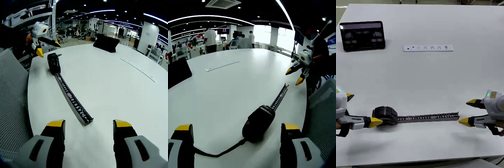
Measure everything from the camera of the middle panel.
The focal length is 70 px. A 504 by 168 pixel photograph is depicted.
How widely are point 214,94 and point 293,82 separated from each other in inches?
18.00

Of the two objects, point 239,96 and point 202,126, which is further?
point 239,96

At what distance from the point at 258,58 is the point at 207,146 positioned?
842 mm

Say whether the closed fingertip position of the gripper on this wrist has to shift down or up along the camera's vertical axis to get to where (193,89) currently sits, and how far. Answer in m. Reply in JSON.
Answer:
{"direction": "up", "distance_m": 0.042}

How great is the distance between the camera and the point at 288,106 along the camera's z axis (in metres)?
0.27

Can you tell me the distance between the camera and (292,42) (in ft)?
13.89

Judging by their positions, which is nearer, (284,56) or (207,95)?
(207,95)

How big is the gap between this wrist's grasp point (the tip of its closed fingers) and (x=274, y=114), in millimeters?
69

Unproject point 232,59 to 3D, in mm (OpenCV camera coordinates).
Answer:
(-188, -245, 686)

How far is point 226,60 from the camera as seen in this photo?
66.5 cm

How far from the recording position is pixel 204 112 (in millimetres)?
200

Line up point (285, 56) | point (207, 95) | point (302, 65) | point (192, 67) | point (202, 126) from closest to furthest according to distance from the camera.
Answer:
1. point (202, 126)
2. point (207, 95)
3. point (302, 65)
4. point (192, 67)
5. point (285, 56)

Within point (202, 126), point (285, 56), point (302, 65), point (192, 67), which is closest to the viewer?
point (202, 126)

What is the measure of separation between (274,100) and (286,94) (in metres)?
0.09

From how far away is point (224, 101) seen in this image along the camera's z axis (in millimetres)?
254

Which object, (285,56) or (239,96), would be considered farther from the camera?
(285,56)

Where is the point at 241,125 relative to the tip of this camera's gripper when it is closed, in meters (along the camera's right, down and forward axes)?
(-0.014, 0.053, 0.078)

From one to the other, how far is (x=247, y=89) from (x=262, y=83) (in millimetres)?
93

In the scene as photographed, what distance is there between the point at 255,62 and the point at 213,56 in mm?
536

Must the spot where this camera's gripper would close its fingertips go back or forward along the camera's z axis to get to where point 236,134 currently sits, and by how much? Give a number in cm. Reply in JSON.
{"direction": "forward", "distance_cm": 5.3}

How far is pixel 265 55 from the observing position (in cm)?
99.4

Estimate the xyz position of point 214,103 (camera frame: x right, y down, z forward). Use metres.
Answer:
(-0.133, 0.069, 0.240)

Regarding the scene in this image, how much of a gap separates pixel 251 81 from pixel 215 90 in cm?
18.0

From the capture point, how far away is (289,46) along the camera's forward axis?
14.798 ft

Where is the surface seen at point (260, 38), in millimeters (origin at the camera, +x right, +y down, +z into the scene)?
(812, -3759, 5418)

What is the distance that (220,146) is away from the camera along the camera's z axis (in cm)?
12.5

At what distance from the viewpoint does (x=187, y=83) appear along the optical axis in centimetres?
31.3
